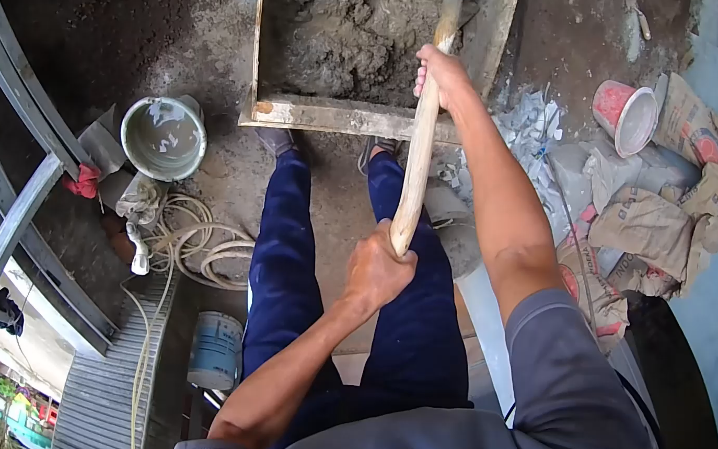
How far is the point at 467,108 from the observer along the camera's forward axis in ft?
1.38

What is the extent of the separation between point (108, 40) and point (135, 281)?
37.57 inches

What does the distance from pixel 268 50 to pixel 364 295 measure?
53.7 centimetres

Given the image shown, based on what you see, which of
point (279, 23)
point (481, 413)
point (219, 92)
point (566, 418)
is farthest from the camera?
point (219, 92)

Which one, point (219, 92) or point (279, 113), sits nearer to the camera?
point (279, 113)

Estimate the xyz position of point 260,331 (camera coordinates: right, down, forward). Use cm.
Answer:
(-17.3, 19.5, 53.5)

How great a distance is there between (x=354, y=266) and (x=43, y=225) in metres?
0.95

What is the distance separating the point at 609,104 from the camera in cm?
81.4

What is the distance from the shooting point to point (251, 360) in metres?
0.49

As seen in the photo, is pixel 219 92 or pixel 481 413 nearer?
pixel 481 413

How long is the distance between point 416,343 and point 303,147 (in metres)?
0.66

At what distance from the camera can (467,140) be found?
1.395 ft

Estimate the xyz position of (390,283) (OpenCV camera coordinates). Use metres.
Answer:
(0.041, 0.076, 0.404)

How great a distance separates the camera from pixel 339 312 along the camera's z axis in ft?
1.28

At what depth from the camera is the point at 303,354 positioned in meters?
0.37

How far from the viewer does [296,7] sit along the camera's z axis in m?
0.54

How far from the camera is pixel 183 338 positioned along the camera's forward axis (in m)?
1.11

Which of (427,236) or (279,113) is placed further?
(427,236)

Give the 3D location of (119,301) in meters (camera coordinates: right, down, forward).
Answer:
(-0.957, 0.335, 1.010)

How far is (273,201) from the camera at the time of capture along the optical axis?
2.450 ft

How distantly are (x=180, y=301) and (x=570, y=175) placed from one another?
1548 mm

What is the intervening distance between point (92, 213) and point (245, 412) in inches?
40.93

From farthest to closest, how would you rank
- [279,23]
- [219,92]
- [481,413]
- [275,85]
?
[219,92] > [275,85] > [279,23] > [481,413]
